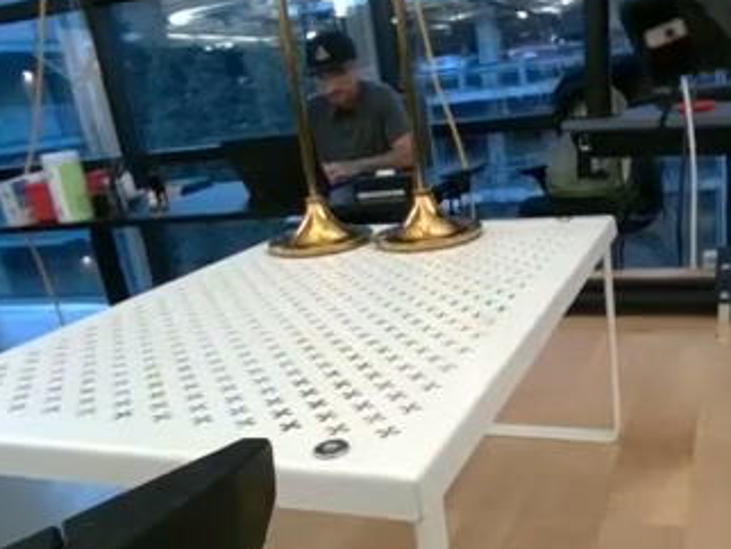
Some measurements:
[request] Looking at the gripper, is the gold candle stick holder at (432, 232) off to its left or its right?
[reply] left
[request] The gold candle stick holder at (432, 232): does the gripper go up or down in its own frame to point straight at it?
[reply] down
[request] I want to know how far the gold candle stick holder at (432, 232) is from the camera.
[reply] 43.6 cm
